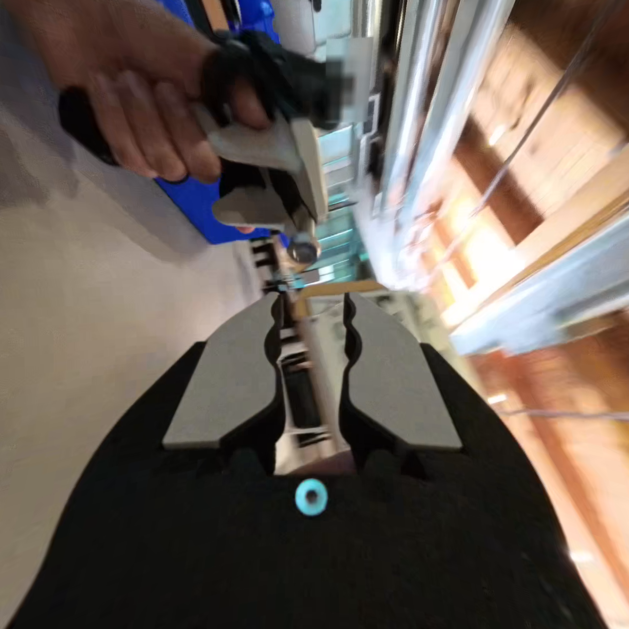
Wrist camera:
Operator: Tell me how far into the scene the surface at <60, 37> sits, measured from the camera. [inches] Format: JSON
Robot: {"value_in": 5.6}
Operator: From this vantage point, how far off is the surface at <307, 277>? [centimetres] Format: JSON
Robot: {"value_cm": 381.9}
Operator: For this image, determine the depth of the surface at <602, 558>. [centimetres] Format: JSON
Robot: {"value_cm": 301.4}
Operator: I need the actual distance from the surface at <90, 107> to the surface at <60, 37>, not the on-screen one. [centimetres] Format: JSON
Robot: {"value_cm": 3.8}
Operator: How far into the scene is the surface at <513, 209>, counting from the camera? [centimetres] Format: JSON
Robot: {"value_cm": 314.0}
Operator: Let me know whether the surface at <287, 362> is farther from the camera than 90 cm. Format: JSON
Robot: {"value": true}
